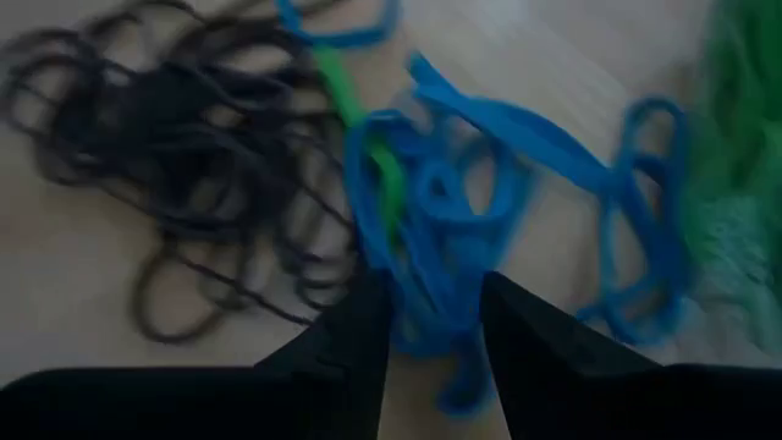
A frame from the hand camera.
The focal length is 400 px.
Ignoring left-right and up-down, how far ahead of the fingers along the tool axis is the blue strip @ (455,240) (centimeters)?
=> About 1.0 centimeters.
